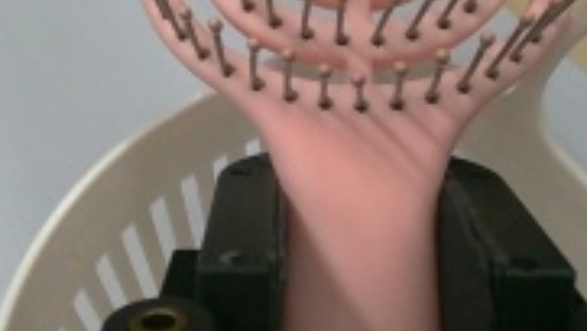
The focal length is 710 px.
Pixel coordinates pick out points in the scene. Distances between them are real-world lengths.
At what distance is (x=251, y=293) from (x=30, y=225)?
0.623 feet

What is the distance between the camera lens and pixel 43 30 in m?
0.30

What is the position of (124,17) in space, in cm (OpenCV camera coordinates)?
(-7.2, -6.3, 30.1)

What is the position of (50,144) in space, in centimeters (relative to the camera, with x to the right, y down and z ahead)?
(-9.0, -0.8, 25.9)

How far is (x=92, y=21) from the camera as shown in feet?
0.98

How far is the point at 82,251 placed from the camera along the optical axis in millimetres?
102

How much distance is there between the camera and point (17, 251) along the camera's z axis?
231 millimetres

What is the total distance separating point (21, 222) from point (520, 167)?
0.18m

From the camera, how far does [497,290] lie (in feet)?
0.22

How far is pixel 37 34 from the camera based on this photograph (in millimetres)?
295

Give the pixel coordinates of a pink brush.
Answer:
[361,95]

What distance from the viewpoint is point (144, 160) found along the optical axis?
107 millimetres

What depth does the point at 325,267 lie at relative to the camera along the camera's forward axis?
0.248ft
